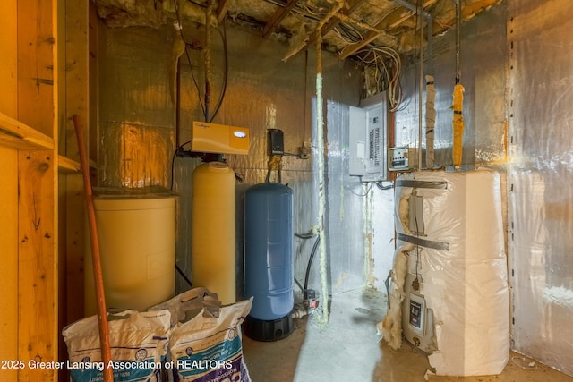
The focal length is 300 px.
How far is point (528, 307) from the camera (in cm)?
210.4
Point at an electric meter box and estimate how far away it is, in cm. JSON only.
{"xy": [369, 139], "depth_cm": 316.8}
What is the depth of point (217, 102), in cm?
255.3
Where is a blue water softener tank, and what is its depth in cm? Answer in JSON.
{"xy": [269, 261], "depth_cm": 229.0}
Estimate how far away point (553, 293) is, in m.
1.988
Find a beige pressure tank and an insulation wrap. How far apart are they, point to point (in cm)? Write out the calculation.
Beige pressure tank: pixel (214, 230), depth ≈ 208.4 cm
Insulation wrap: pixel (462, 268), depth ≈ 190.0 cm
Gap across the image ≈ 160.5 cm
Depth gap = 208.4 - 190.0 = 18.4 cm
Total distance = sqrt(gap across the image^2 + depth gap^2) = sqrt(160.5^2 + 18.4^2) = 161.6 cm
